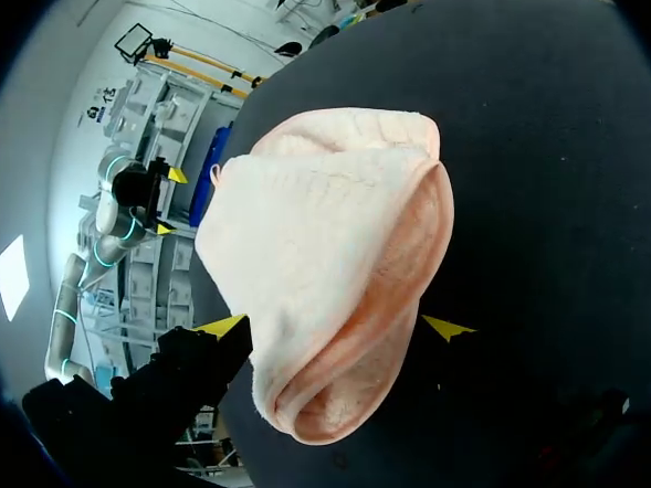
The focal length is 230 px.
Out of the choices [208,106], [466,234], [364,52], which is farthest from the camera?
[208,106]

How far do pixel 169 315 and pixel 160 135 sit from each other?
5.489 feet

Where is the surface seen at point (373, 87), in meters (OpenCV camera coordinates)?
(0.040, -0.135, 0.166)

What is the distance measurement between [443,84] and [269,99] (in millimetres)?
423

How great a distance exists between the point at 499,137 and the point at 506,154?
1.1 cm

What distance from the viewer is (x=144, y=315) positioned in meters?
1.73

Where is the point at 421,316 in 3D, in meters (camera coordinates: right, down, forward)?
(0.043, 0.033, 0.096)

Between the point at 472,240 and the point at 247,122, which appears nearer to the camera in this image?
the point at 472,240

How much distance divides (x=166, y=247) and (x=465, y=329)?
89.11 inches

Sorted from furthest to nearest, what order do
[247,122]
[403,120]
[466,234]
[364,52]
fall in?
[247,122] → [364,52] → [403,120] → [466,234]

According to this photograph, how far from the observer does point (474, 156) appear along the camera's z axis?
93mm

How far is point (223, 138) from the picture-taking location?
160.3 cm

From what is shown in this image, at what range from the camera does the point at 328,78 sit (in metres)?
0.23

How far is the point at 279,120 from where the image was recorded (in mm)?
323

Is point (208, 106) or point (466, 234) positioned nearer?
point (466, 234)

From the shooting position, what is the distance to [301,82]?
0.994ft

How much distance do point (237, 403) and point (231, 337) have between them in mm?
295

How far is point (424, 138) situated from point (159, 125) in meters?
2.02

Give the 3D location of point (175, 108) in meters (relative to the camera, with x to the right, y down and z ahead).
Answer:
(-1.212, -1.062, 1.332)

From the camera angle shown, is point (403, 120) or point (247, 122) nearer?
point (403, 120)

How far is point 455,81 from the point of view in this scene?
103mm

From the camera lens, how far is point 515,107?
2.87 inches

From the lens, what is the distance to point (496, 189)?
0.08 metres
